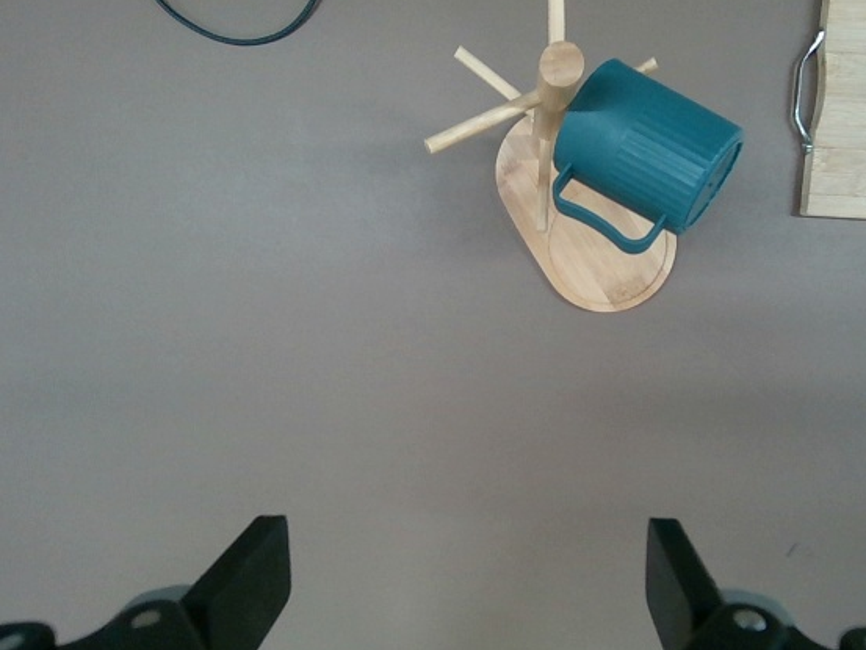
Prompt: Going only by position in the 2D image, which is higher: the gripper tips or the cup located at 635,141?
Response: The cup located at 635,141

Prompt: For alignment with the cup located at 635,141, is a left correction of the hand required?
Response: No

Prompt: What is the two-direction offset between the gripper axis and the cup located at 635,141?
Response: Right by 0.088 m, up by 0.155 m

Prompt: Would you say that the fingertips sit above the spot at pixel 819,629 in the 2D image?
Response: Yes

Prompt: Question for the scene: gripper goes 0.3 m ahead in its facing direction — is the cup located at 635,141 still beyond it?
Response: No

